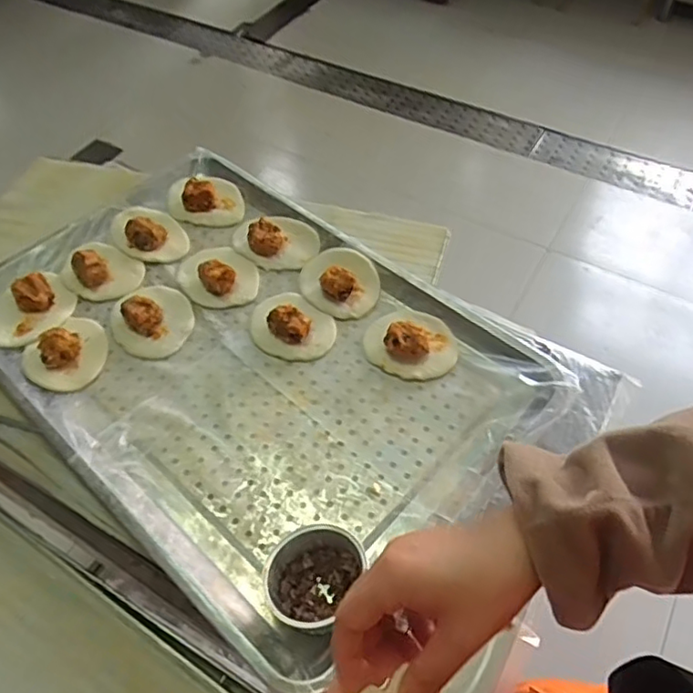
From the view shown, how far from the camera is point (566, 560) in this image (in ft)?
0.98

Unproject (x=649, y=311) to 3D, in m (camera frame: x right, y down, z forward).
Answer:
(0.864, -0.100, 1.719)

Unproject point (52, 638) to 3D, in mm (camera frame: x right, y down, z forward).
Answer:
(-251, 249, 515)

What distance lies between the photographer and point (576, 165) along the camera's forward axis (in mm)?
1986

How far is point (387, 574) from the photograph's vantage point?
324 mm

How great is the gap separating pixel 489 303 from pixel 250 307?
1285 millimetres

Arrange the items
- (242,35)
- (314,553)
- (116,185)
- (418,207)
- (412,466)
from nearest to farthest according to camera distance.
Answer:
(314,553), (412,466), (116,185), (418,207), (242,35)

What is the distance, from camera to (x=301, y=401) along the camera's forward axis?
0.60 meters

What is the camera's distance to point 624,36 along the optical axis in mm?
2370

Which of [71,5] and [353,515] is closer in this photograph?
[353,515]

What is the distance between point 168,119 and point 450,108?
104.9 centimetres

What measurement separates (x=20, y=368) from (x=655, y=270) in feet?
5.74

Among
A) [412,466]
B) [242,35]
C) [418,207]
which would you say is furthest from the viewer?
[242,35]

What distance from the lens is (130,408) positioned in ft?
1.96

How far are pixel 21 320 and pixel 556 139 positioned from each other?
1.81 meters

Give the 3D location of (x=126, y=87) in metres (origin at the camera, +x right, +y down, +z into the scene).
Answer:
(-0.805, -0.949, 2.206)

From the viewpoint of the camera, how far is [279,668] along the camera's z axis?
0.45m

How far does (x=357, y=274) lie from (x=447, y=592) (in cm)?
42.7

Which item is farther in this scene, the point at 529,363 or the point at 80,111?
the point at 80,111

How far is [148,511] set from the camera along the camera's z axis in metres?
0.52

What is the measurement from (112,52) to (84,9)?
0.17 m

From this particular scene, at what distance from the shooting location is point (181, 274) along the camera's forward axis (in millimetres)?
692

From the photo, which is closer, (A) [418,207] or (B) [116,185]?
(B) [116,185]
